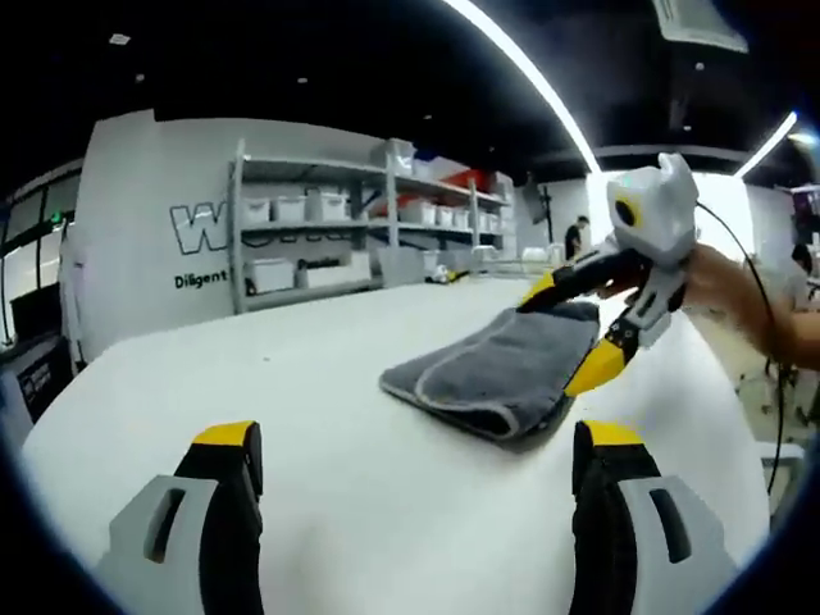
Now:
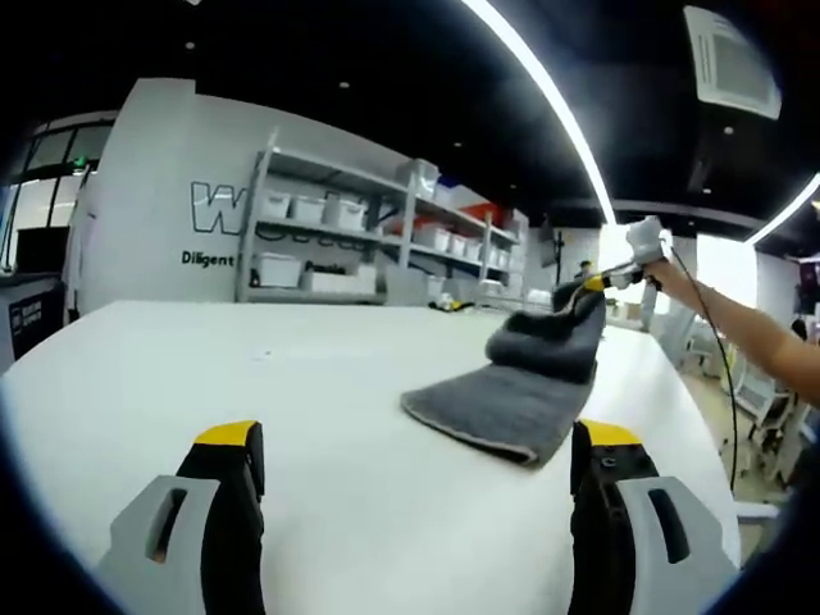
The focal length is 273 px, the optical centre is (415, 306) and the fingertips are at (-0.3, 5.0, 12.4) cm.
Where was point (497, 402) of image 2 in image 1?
[487, 369]
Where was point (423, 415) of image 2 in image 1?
[414, 397]
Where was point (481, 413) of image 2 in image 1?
[470, 383]
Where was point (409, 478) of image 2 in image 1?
[400, 468]
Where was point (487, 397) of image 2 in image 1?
[476, 365]
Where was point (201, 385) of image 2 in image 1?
[203, 404]
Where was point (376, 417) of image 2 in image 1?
[368, 406]
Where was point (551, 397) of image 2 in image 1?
[546, 356]
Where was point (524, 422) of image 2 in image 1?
[519, 388]
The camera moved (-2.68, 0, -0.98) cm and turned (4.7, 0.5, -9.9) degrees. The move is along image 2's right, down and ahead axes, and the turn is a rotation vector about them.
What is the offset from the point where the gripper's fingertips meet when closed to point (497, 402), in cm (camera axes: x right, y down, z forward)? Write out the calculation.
In image 1: (487, 369)
Lens distortion: too large to triangulate
Depth ≈ 28.6 cm
Right of the camera ≈ 9.3 cm
Down from the camera ≈ 11.0 cm
Offset = (right, down, depth) − fingertips = (9.3, 11.0, 28.6) − (-0.3, 5.0, 12.4) = (9.6, 6.0, 16.2) cm
Between the fingers? no
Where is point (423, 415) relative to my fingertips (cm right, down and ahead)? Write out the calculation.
In image 1: (414, 397)
Lens distortion: small
Corrected for the turn = (414, 397) rotated by (-4.7, -0.5, 9.9) degrees = (393, 421)
Parallax in x = 393 − 423 = -30 px
Pixels from centre = 393 − 415 = -22 px
Depth = (focal length × move right − pixels from centre × move ahead) ÷ parallax = (273 × (-2.68) − (-22) × (-0.98)) ÷ (-30) = (-731.64 − 21.56) ÷ (-30) = -753.2 ÷ (-30) = 25.1 cm
Right of the camera ≈ 0.7 cm
Down from the camera ≈ 10.7 cm
Offset = (right, down, depth) − fingertips = (0.7, 10.7, 25.1) − (-0.3, 5.0, 12.4) = (1.0, 5.7, 12.7) cm
Between the fingers? no
